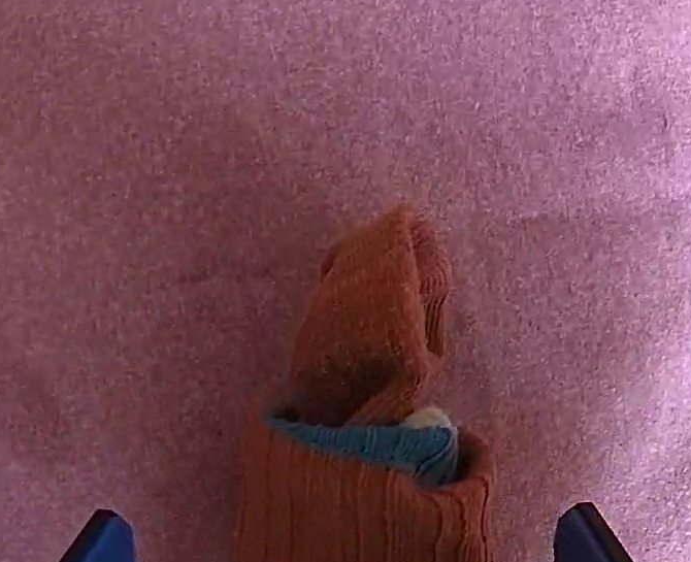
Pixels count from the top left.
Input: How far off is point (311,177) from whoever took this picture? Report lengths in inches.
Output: around 5.5 inches
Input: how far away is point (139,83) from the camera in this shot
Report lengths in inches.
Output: around 5.1 inches
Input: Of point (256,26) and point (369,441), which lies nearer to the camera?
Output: point (369,441)
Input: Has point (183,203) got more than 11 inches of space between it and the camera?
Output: no
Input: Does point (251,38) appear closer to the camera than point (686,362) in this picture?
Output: yes
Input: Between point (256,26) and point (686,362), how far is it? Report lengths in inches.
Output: around 5.7 inches
